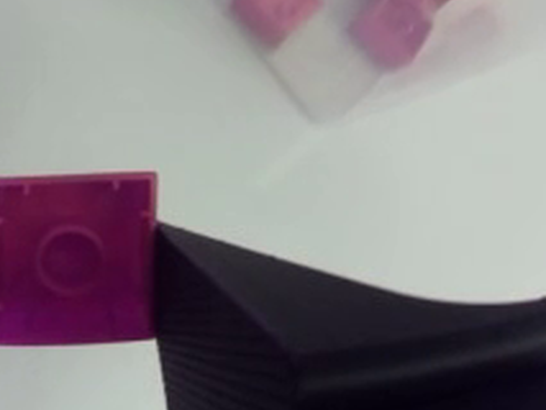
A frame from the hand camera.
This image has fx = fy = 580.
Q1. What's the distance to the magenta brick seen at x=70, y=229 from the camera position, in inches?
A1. Roughly 3.7 inches

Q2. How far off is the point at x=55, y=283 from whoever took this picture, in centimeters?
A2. Roughly 9.4 centimeters

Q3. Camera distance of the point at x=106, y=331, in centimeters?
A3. Roughly 9.8 centimeters

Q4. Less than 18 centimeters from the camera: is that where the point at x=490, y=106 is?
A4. No

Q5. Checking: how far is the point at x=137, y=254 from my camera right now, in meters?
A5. Roughly 0.097 meters

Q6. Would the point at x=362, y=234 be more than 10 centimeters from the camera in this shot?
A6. Yes

